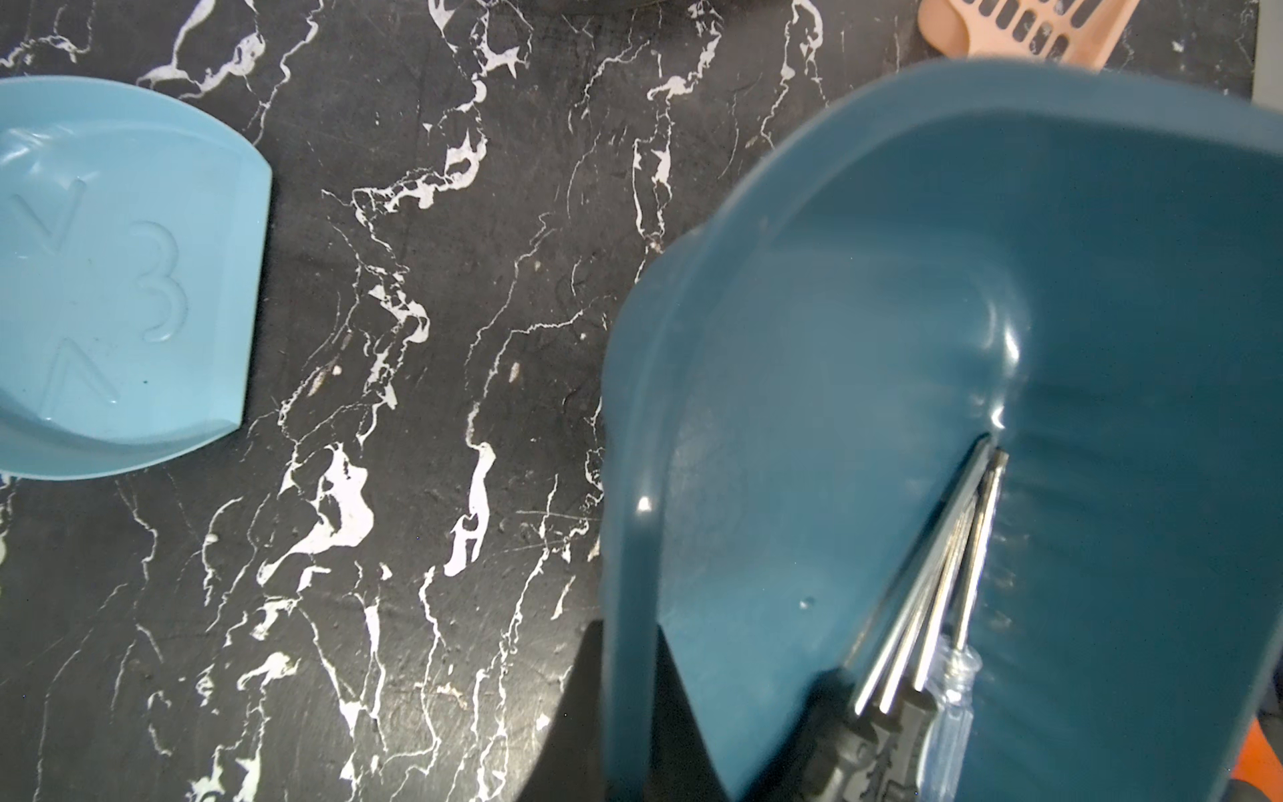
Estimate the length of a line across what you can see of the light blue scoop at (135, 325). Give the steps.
True size ~ 14.7 cm
Opposite edges: (135, 87), (135, 468)
Size in pixels = 468 - 87 = 381 px
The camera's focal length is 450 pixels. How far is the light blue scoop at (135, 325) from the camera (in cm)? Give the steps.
Depth = focal length * true size / size in pixels = 450 * 14.7 / 381 = 17.4 cm
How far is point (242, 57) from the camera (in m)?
0.20
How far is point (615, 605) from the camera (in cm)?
6.2
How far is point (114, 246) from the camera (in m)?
0.19
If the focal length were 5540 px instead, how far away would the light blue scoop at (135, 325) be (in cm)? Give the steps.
Depth = focal length * true size / size in pixels = 5540 * 14.7 / 381 = 213.7 cm
